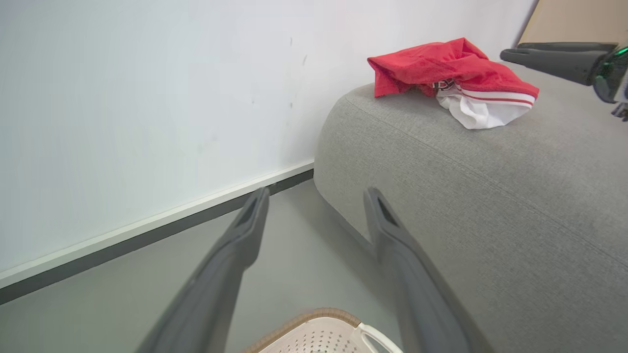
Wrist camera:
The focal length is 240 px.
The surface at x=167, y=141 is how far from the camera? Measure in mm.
The image puts the surface at x=167, y=141 at a depth of 407 mm.
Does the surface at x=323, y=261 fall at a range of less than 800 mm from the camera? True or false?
True.
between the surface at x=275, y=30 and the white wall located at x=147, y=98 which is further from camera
Of the surface at x=275, y=30 and the white wall located at x=147, y=98, the one sitting further away is the surface at x=275, y=30.
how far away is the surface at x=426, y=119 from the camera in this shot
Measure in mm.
The surface at x=426, y=119 sits 352 mm from the camera.
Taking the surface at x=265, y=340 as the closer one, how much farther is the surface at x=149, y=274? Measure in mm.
The front-to-back separation from the surface at x=265, y=340 back to the surface at x=149, y=274 is 167 mm.
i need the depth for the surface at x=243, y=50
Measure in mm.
The camera sees the surface at x=243, y=50 at a depth of 401 mm.
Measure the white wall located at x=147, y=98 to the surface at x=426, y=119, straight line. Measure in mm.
Taking depth into account, the white wall located at x=147, y=98 and the surface at x=426, y=119 are 427 mm apart.
